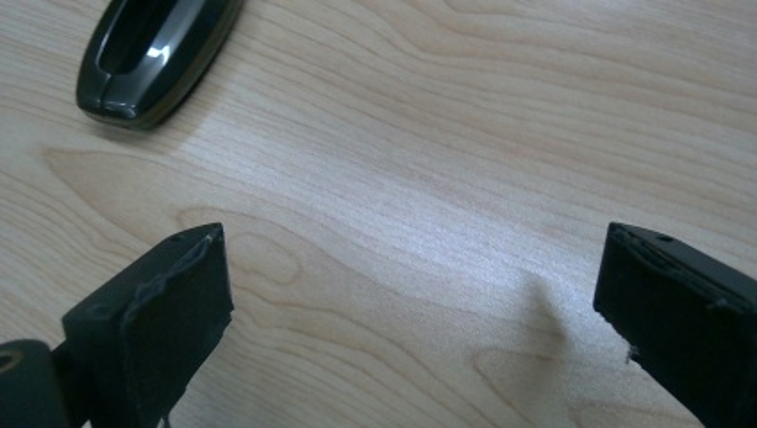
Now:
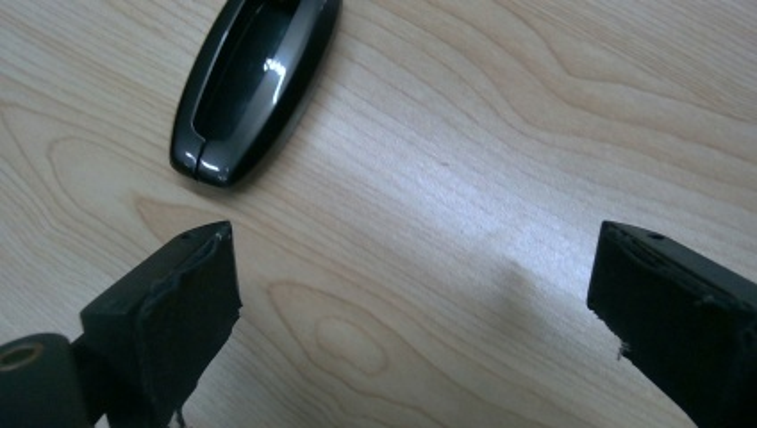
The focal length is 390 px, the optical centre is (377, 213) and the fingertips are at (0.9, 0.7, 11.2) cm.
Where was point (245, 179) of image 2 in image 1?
[154, 114]
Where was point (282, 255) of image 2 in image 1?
[194, 184]
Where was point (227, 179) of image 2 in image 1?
[135, 113]
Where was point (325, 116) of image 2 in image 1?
[236, 63]
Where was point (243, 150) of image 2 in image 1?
[149, 83]
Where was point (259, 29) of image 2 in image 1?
out of view
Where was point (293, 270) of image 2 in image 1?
[204, 195]
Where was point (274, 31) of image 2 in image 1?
out of view
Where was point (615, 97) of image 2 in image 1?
[498, 24]
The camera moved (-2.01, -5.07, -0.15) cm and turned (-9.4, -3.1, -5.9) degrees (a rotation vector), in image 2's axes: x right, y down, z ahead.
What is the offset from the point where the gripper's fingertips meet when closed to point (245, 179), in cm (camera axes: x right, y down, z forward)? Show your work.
In image 1: (154, 114)
Lens distortion: small
Corrected for the turn = (154, 114) rotated by (9.4, 3.1, 5.9) degrees = (183, 24)
Shift in y = 24 - 179 = -155 px
Pixels from centre = 24 - 213 = -189 px
Depth = (focal length × move down - pixels from centre × move ahead) / shift = (390 × (-5.07) - (-189) × (-0.15)) / (-155) = (-1977.3 - 28.35) / (-155) = -2005.65 / (-155) = 12.9 cm
Right of the camera = (x - centre x) × depth / focal length = (245 - 377) × 12.9 / 390 = -4.4 cm
Down from the camera = (y - centre y) × depth / focal length = (179 - 213) × 12.9 / 390 = -1.1 cm
Offset = (right, down, depth) - fingertips = (-4.4, -1.1, 12.9) - (0.9, 0.7, 11.2) = (-5.3, -1.8, 1.7) cm
Between the fingers? no
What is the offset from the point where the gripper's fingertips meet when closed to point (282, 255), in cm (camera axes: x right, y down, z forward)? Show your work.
In image 1: (194, 184)
Lens distortion: small
Corrected for the turn = (194, 184) rotated by (9.4, 3.1, 5.9) degrees = (221, 102)
Shift in y = 102 - 255 = -153 px
Pixels from centre = 102 - 213 = -111 px
Depth = (focal length × move down - pixels from centre × move ahead) / shift = (390 × (-5.07) - (-111) × (-0.15)) / (-153) = (-1977.3 - 16.65) / (-153) = -1993.95 / (-153) = 13.0 cm
Right of the camera = (x - centre x) × depth / focal length = (282 - 377) × 13.0 / 390 = -3.2 cm
Down from the camera = (y - centre y) × depth / focal length = (255 - 213) × 13.0 / 390 = 1.4 cm
Offset = (right, down, depth) - fingertips = (-3.2, 1.4, 13.0) - (0.9, 0.7, 11.2) = (-4.1, 0.7, 1.8) cm
Between the fingers? no
